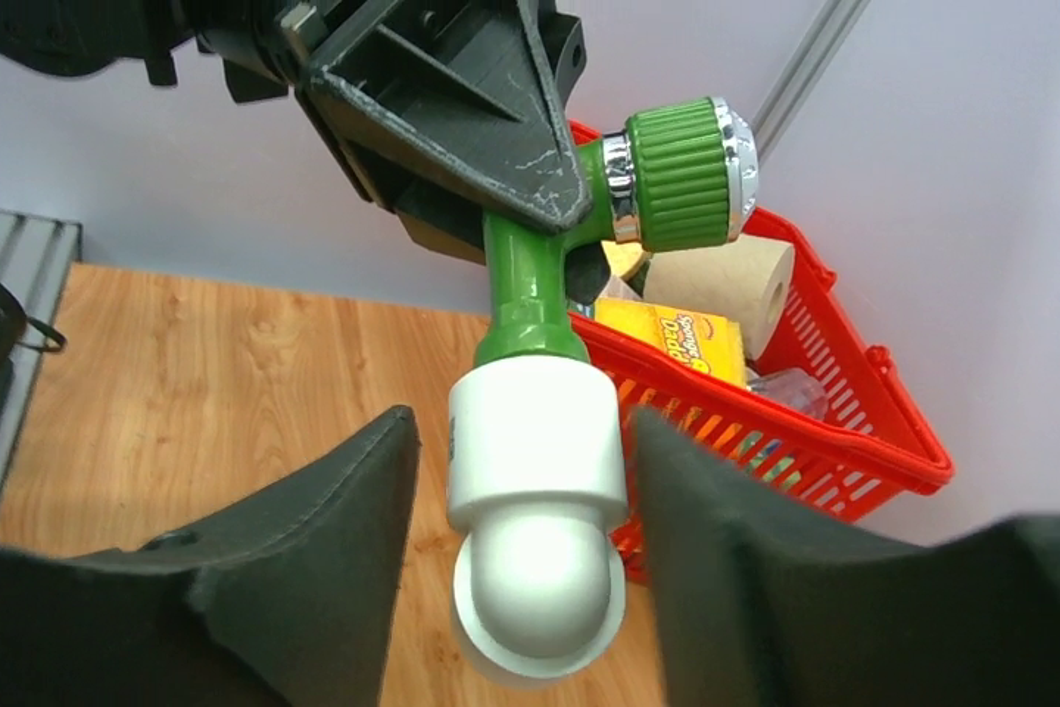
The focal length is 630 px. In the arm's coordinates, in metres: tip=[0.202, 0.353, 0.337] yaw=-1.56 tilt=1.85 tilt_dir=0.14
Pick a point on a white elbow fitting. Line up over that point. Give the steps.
White elbow fitting: pixel (533, 486)
Spot straight below the gripper: (500, 426)
Offset right in the image ≈ 0.003 m
Offset up in the image ≈ -0.033 m
Image right, in the arm's axes = (cos(yaw), sin(yaw)) = (cos(-1.56), sin(-1.56)) = (0.011, -1.000)
Image up, in the arm's axes = (-sin(yaw), cos(yaw)) = (1.000, 0.011)
Move = offset right × image right + offset up × image up = 0.003 × (0.011, -1.000) + (-0.033) × (1.000, 0.011) = (-0.033, -0.003) m
Target = tip + move = (0.202, 0.353) + (-0.033, -0.003) = (0.169, 0.350) m
Distance to move = √((-0.033)² + (-0.003)²) = 0.033 m
Already lined up (within 0.02 m)? 0.033 ≥ 0.02, so no
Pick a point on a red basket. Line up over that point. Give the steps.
Red basket: pixel (791, 427)
Spot straight below the gripper: (500, 426)
Offset right in the image ≈ 0.215 m
Offset up in the image ≈ 0.188 m
Image right, in the arm's axes = (cos(yaw), sin(yaw)) = (cos(-1.56), sin(-1.56)) = (0.011, -1.000)
Image up, in the arm's axes = (-sin(yaw), cos(yaw)) = (1.000, 0.011)
Move = offset right × image right + offset up × image up = 0.215 × (0.011, -1.000) + 0.188 × (1.000, 0.011) = (0.190, -0.213) m
Target = tip + move = (0.202, 0.353) + (0.190, -0.213) = (0.392, 0.140) m
Distance to move = √(0.190² + (-0.213)²) = 0.285 m
Already lined up (within 0.02 m)? 0.285 ≥ 0.02, so no
